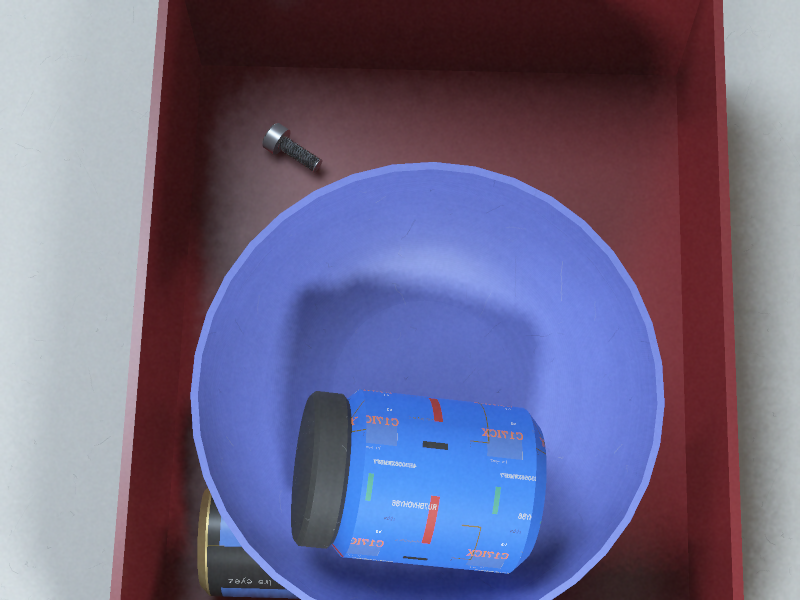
Range to the surface at <285, 91>? Close to 36.1 in.
Estimate the distance that separates the bolt @ <286, 145> and the bowl @ <435, 326>. It's about 6.9 in.
Which is the more faraway one, the surface at <153, 40> or the jar @ <418, 480>? the surface at <153, 40>
If I'm looking through this camera, how far away is the surface at <299, 264>? It's about 29.3 in away.
How far would I have to move to get from the surface at <232, 317> to the jar @ <418, 480> in a straight line? Best guess: 4.3 in.
How much is the distance from the surface at <153, 40> to the surface at <467, 18>? The distance is about 7.0 in.
